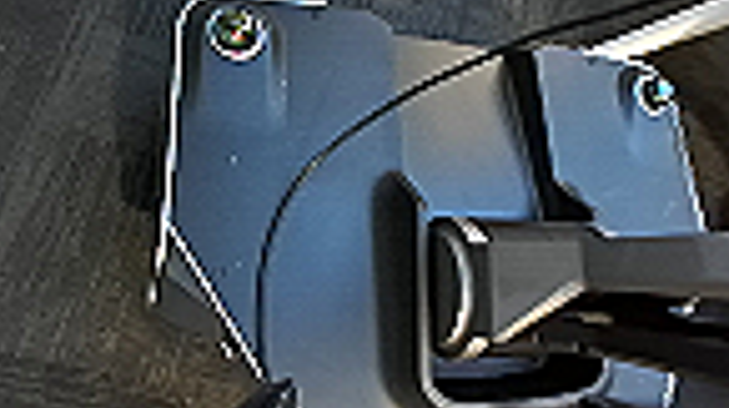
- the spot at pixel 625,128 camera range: 579 millimeters.
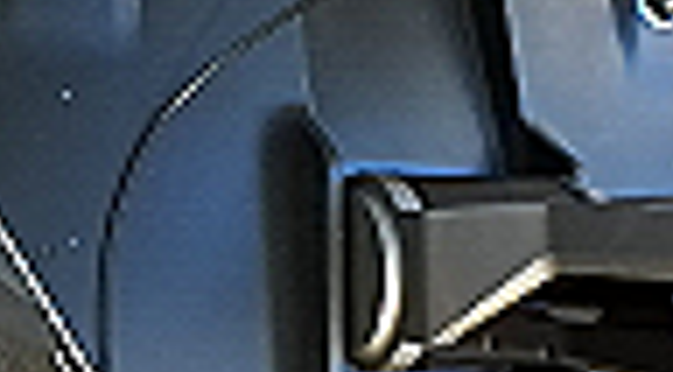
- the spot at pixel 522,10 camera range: 558 millimeters.
